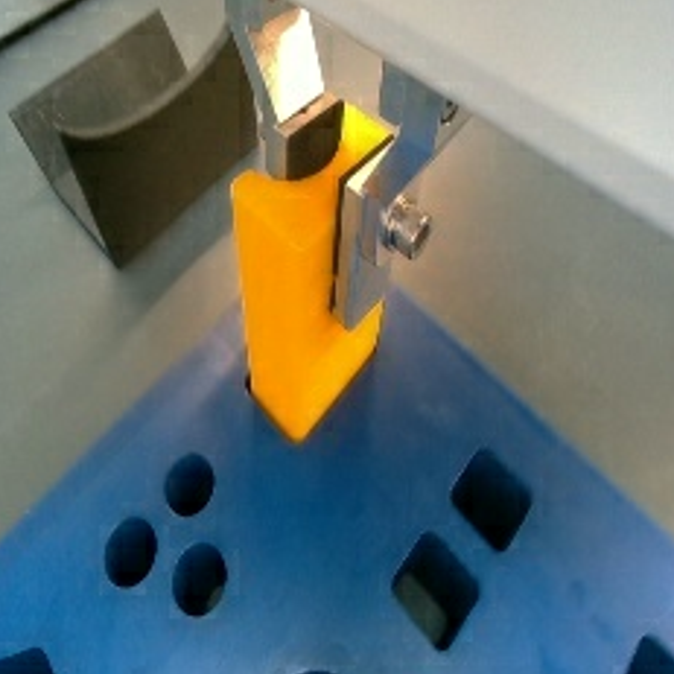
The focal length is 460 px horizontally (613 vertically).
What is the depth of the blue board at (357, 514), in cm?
16.4
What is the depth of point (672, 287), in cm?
26.0
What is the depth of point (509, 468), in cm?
16.8
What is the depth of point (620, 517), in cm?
15.8
